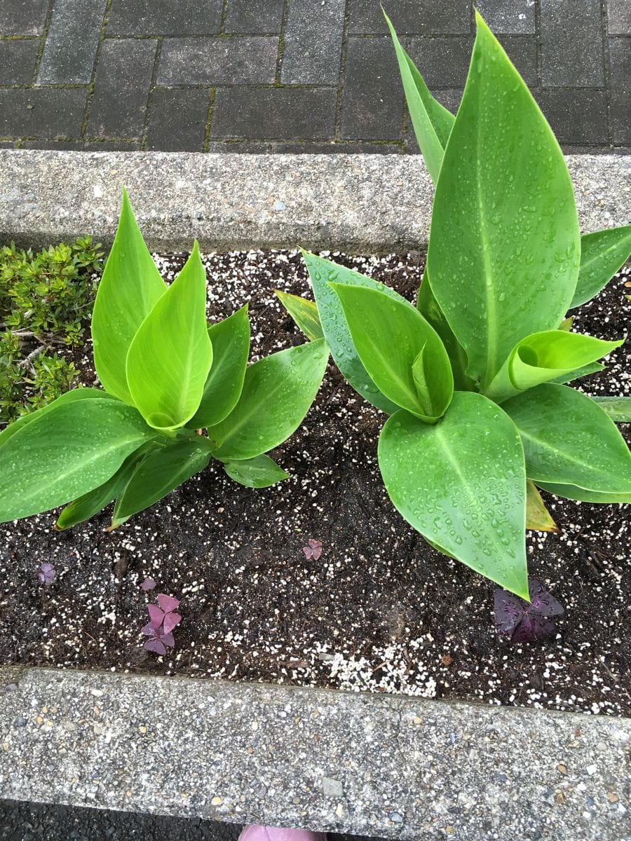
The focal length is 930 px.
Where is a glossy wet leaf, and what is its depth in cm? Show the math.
Position in the image: (500, 216)
Endpoints: (478, 14), (485, 387)
Size in pixels = √((485 − 478)² + (387 − 14)²) = 373 px
Real size ≈ 33.7 cm
Distance = focal length × real size ÷ size in pixels = 930 × 33.7 ÷ 373 = 84.0 cm
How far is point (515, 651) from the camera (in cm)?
107.8
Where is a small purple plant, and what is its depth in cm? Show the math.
Position in the image: (526, 614)
Endpoints: (495, 614), (564, 611)
Size in pixels = √((564 − 495)² + (614 − 611)²) = 69 px
Real size ≈ 8.0 cm
Distance = focal length × real size ÷ size in pixels = 930 × 8.0 ÷ 69 = 107.8 cm
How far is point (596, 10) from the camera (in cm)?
163.7
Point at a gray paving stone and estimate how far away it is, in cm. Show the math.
Position in the image: (274, 113)
Endpoints: (214, 114), (333, 113)
Size in pixels = √((333 − 214)² + (114 − 113)²) = 119 px
Real size ≈ 21.0 cm
Distance = focal length × real size ÷ size in pixels = 930 × 21.0 ÷ 119 = 164.1 cm
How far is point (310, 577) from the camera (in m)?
1.129
